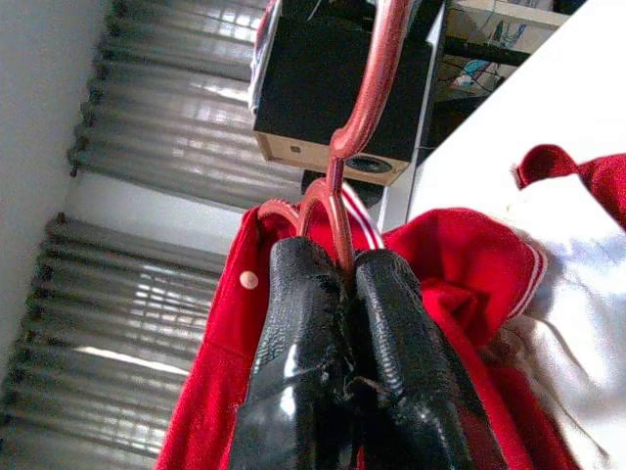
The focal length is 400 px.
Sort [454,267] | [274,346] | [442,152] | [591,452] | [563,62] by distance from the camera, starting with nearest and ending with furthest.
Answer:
1. [274,346]
2. [591,452]
3. [454,267]
4. [563,62]
5. [442,152]

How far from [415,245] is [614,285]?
0.09 meters

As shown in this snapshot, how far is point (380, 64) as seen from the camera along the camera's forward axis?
6.7 centimetres

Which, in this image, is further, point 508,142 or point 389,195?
point 389,195

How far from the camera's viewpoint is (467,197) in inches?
17.41

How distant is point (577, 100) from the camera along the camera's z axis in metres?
0.27

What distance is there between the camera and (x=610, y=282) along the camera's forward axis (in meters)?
0.17

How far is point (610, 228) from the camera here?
0.589ft

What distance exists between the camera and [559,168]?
239mm

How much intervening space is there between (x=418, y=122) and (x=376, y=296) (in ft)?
2.53

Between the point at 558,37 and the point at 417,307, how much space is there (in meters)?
0.36

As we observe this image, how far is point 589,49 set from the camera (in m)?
0.27

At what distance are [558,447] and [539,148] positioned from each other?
16.8 cm

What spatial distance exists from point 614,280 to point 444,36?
0.72m

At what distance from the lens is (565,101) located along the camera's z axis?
0.934 feet

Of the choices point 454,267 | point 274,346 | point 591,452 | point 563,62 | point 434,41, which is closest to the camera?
point 274,346

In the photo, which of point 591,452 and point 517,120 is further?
point 517,120

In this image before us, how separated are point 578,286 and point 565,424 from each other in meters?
0.06

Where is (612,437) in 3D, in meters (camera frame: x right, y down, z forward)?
(0.123, 0.084, 0.160)

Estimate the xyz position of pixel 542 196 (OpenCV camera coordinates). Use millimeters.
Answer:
(121, -18, 206)

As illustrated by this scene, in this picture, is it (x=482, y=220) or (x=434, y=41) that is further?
(x=434, y=41)

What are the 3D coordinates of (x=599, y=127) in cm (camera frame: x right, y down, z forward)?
(17.4, -6.3, 23.6)

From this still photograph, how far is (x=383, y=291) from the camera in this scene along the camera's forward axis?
0.242 feet
